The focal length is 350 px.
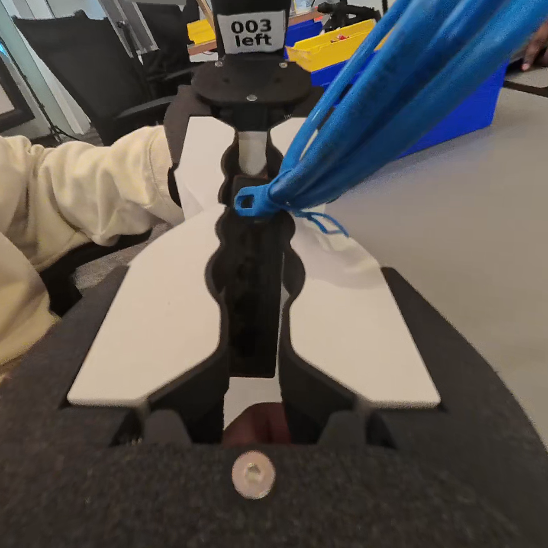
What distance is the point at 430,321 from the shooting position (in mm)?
82

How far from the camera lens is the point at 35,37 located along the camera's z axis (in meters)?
0.940

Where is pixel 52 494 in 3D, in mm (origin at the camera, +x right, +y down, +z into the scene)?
(-30, 29, 50)

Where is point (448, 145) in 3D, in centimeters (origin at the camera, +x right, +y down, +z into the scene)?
(23.6, -18.2, 46.8)

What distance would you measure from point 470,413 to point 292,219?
6.9 centimetres

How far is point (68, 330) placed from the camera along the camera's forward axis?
0.075 m

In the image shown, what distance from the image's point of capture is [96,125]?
1.052 m

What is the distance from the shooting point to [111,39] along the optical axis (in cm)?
132.9

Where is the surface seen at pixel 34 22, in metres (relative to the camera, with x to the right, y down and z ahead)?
(-0.737, -0.781, 0.940)

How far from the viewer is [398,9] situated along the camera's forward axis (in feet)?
0.305

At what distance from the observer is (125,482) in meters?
0.051

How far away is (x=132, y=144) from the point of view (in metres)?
0.350

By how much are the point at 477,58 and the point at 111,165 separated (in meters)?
0.376

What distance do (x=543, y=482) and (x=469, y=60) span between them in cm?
6.4

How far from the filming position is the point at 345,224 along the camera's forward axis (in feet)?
1.261

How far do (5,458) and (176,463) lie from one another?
0.028 meters
